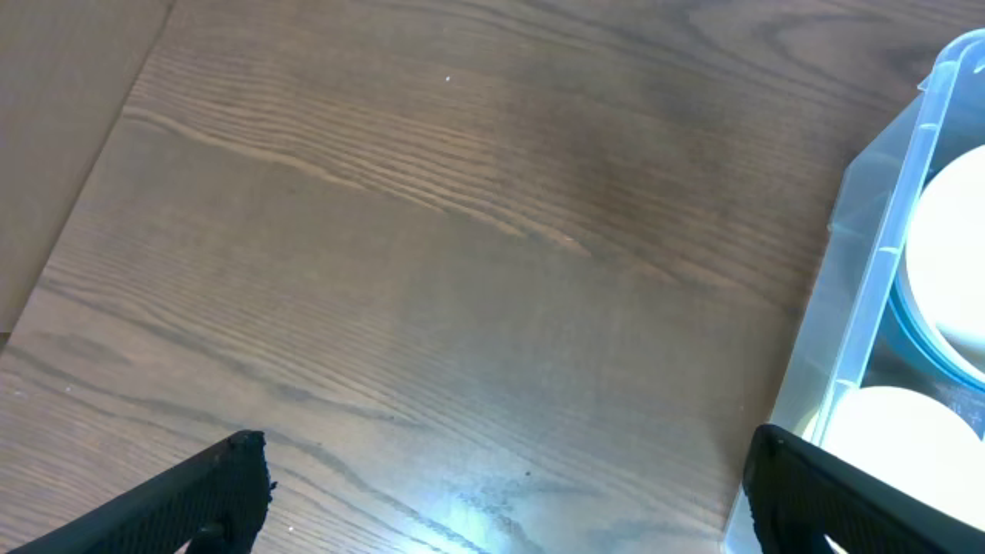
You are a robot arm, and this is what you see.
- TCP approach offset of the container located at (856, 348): 15.0 cm
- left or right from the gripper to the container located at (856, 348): Right
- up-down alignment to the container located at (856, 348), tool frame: Down 7.8 cm
